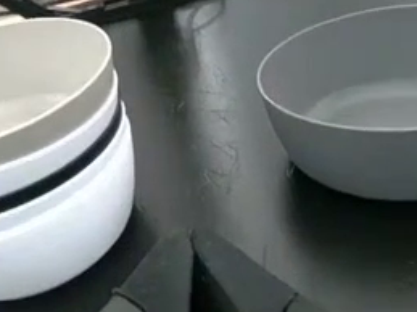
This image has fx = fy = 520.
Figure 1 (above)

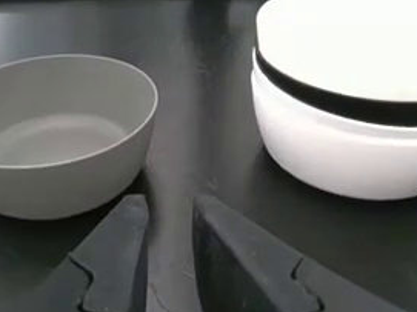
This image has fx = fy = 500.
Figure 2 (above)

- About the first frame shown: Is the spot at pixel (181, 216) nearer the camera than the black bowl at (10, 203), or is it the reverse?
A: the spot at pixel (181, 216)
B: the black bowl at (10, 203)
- B
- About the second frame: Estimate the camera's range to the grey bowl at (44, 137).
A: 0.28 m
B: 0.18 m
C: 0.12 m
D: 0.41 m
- D
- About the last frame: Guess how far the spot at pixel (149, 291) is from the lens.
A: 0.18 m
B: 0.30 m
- B
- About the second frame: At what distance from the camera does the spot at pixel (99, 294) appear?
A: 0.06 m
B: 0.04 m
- A
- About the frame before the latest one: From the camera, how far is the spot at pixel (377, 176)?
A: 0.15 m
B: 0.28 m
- B
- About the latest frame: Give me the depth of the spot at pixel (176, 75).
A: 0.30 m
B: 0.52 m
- B
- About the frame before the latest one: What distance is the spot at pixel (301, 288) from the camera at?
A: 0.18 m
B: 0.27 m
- B
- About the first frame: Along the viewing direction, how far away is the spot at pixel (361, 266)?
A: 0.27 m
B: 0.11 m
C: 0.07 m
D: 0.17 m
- A
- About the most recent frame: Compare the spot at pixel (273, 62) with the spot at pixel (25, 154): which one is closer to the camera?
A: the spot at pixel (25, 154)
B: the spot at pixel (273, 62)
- B
